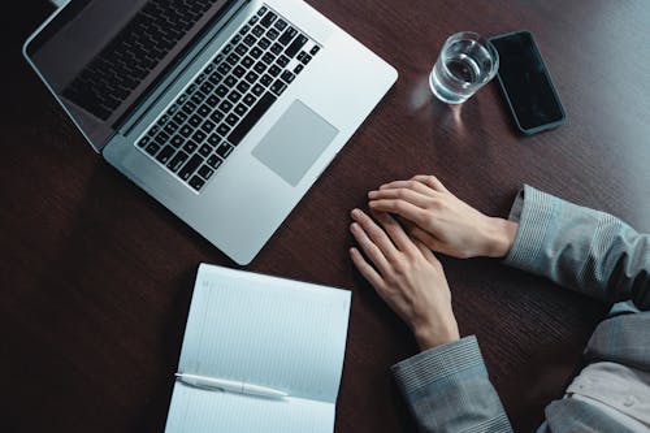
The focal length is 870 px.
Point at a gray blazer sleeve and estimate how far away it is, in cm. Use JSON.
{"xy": [451, 389], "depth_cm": 114.6}
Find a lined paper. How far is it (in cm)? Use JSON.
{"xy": [245, 414], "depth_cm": 111.0}
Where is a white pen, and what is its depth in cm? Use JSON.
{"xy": [230, 385], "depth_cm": 111.3}
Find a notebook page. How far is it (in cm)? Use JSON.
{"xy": [267, 332], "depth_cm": 114.3}
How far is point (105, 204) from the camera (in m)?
1.17
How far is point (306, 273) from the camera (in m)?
1.18
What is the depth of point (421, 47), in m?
1.28
